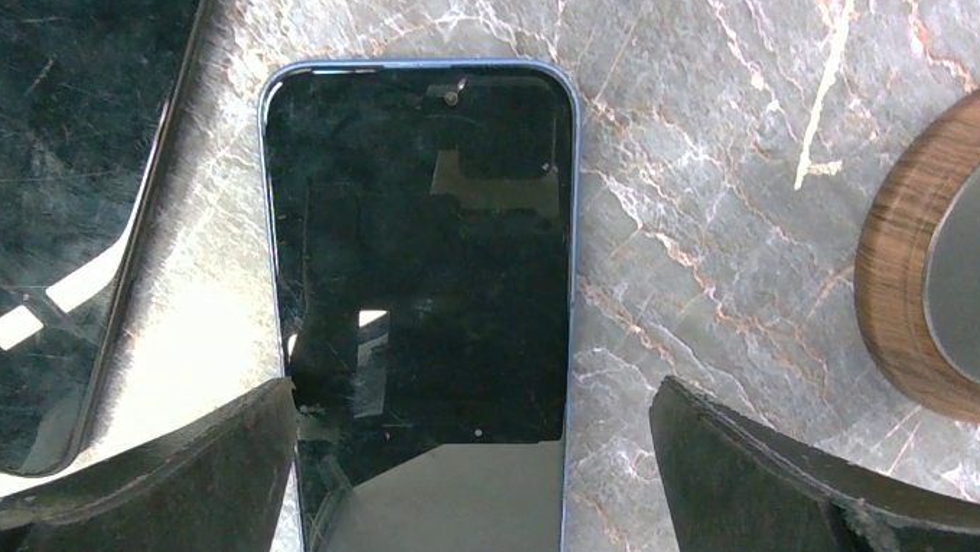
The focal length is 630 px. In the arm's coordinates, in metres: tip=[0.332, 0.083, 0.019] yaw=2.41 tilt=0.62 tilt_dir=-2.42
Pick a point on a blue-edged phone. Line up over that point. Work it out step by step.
Blue-edged phone: at (425, 229)
Going straight down, the gripper lands at: (469, 378)
Gap right in the image ≈ -0.011 m
Gap up in the image ≈ 0.037 m
Image right, in the arm's axes = (cos(yaw), sin(yaw)) = (cos(2.41), sin(2.41)) = (-0.744, 0.668)
Image up, in the arm's axes = (-sin(yaw), cos(yaw)) = (-0.668, -0.744)
Move = gap right × image right + gap up × image up = -0.011 × (-0.744, 0.668) + 0.037 × (-0.668, -0.744) = (-0.017, -0.035) m
Goal = tip + move = (0.332, 0.083) + (-0.017, -0.035) = (0.315, 0.048) m
Length of the move = √((-0.017)² + (-0.035)²) = 0.039 m
Already lined up (within 0.02 m)? 0.039 ≥ 0.02, so no
